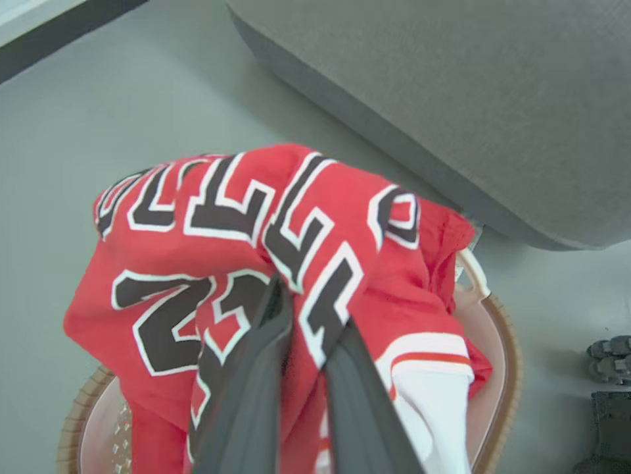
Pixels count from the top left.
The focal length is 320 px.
(1) Give the 3D distance separating the point at (x=568, y=451) and the point at (x=360, y=226). (in cm)
Solution: 49.8 centimeters.
(2) depth from camera for the point at (x=492, y=318)
(in cm)
Solution: 25.5 centimeters.
(3) At what distance from the camera does the point at (x=360, y=226) appear (cm)?
Solution: 8.1 centimeters.
(4) For this image, determine the depth of the point at (x=338, y=315). (in cm)
Solution: 7.4 centimeters.
(5) I'd like the distance from the camera to the point at (x=622, y=182). (in cm)
Solution: 27.3 centimeters.
(6) Is the point at (x=568, y=451) nearer to the point the photo was taken from than the point at (x=543, y=29)? (yes/no)
Solution: No.
(7) depth of the point at (x=188, y=51)
(in cm)
Solution: 49.6 centimeters.
(8) Please estimate how far the point at (x=622, y=182) lies from the point at (x=338, y=315). (in cm)
Solution: 32.8 centimeters.
